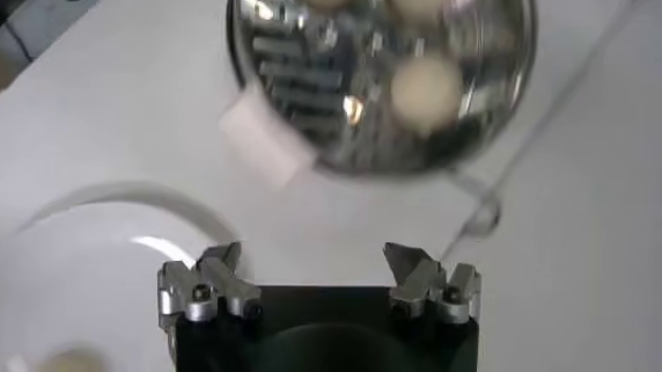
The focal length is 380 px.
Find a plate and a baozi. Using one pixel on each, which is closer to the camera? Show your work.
Plate: at (73, 260), depth ≈ 45.4 cm
Baozi: at (427, 89), depth ≈ 37.1 cm
Depths: 37.1 < 45.4
Closer to the camera: baozi
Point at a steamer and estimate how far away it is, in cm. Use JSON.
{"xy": [303, 74], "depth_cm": 38.3}
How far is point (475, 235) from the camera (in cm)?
59.7
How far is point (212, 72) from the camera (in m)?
0.503
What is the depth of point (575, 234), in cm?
64.6
